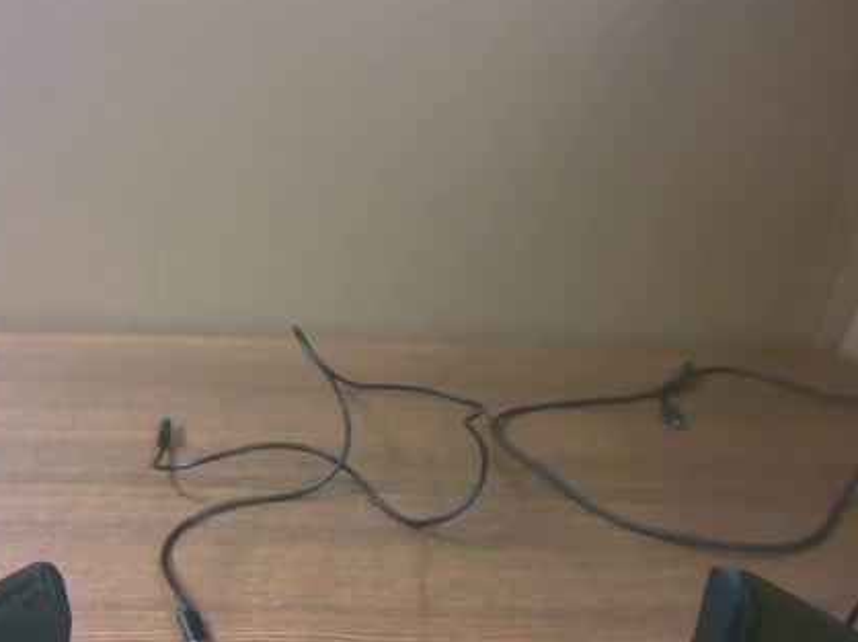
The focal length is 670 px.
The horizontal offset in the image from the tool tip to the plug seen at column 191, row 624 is 9.7cm left.
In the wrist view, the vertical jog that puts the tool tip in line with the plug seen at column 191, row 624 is 17.7cm down.
